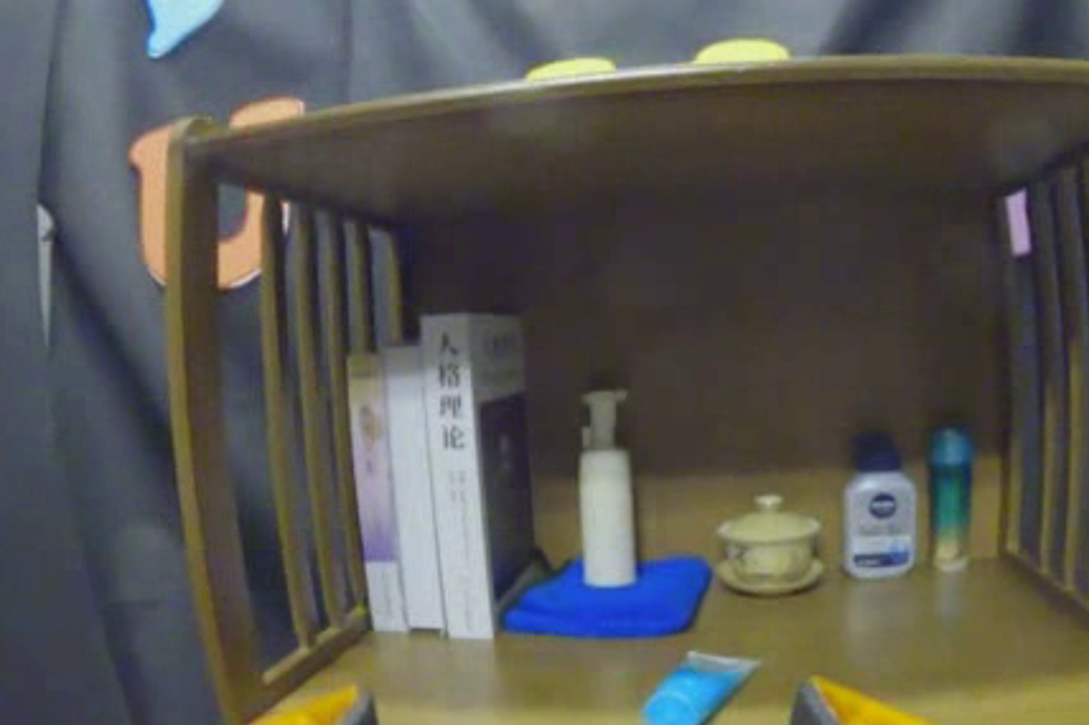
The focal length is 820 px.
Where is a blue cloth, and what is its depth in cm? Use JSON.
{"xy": [581, 611], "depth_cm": 58.9}
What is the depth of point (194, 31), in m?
1.11
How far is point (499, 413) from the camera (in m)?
0.63
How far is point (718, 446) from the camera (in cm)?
70.8
